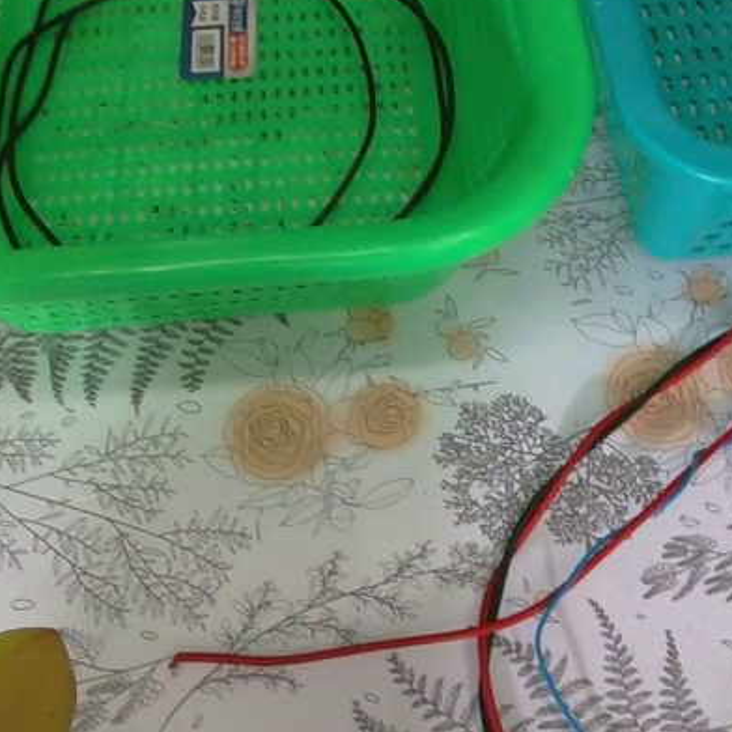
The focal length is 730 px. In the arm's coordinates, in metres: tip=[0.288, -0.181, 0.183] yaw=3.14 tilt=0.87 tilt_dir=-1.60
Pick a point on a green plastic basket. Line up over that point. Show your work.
Green plastic basket: pixel (182, 189)
Going straight down, the gripper lands at: (416, 691)
Gap right in the picture ≈ -0.099 m
Gap up in the picture ≈ 0.202 m
Picture right, in the arm's axes = (cos(yaw), sin(yaw)) = (cos(3.14), sin(3.14)) = (-1.000, 0.002)
Picture up, in the arm's axes = (-sin(yaw), cos(yaw)) = (-0.002, -1.000)
Move = gap right * picture right + gap up * picture up = -0.099 * (-1.000, 0.002) + 0.202 * (-0.002, -1.000) = (0.099, -0.202) m
Goal = tip + move = (0.288, -0.181) + (0.099, -0.202) = (0.387, -0.383) m
Length of the move = sqrt(0.099^2 + (-0.202)^2) = 0.225 m
Lined up already (within 0.02 m)? 0.225 >= 0.02, so no
